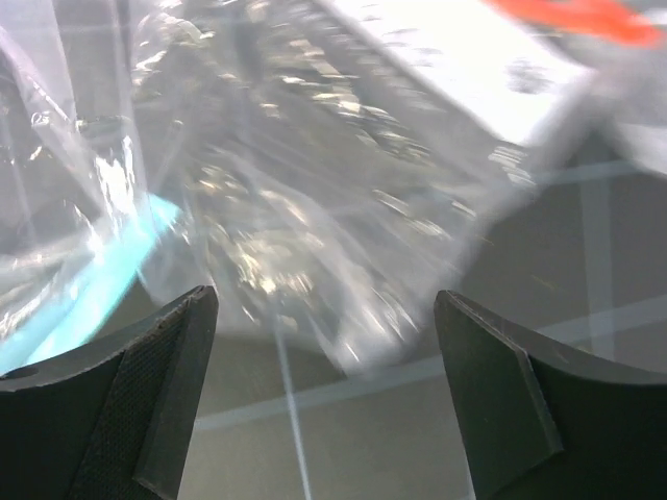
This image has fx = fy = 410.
Q1. How much farther from the viewer is the spot at pixel column 599, row 86 than the spot at pixel column 178, row 346?
A1. About 0.124 m further away.

Q2. how far the spot at pixel column 225, row 356 from the zip-top bag at column 345, row 188
A2. I'd say 0.115 m.

Q3. What distance is the spot at pixel column 357, row 353 from the camera at?
A3. 0.243 m from the camera.

Q4. What distance is the spot at pixel column 238, row 261 from the camera at?
A4. 0.222 m or so.

Q5. What's the depth to the zip-top bag at column 345, row 188?
A5. I'd estimate 0.232 m.

Q6. How far are the spot at pixel column 249, row 27 and the spot at pixel column 238, row 261 from each other?
A6. approx 0.123 m

Q7. What is the distance between the camera and the spot at pixel column 249, row 27?
A7. About 0.212 m from the camera.

Q8. What depth would a depth sensor at the camera report for the spot at pixel column 225, row 356?
A8. 0.225 m.

